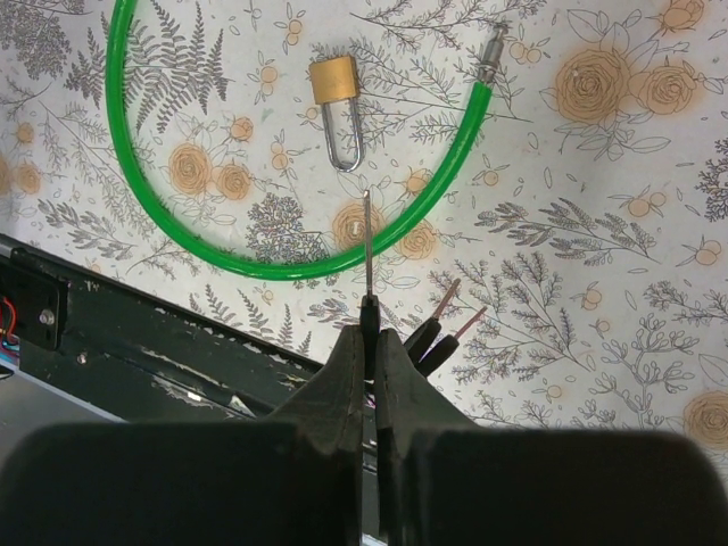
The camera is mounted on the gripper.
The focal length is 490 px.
[request] distance the surface at (x=543, y=398) and the surface at (x=163, y=439)
[reply] 0.334 metres
[request] Tell me the distance between the camera and the surface at (x=361, y=22).
[reply] 0.324 metres
[request] So how far away from us is the surface at (x=163, y=439) in this picture?
[reply] 0.034 metres
[request] How far away does the surface at (x=617, y=147) sit from the point where this was shot?
[reply] 0.288 metres
[request] the surface at (x=720, y=439) vs the surface at (x=118, y=138), which is further away
[reply] the surface at (x=118, y=138)
[request] In terms of distance from the camera, by what margin does the surface at (x=131, y=91) exceed the surface at (x=543, y=398)?
[reply] 0.063 metres
[request] what is distance between the surface at (x=131, y=91) and the surface at (x=720, y=439)
[reply] 0.486 metres
[request] Can you estimate how far the surface at (x=118, y=138) is from the surface at (x=361, y=22)?
[reply] 0.213 metres
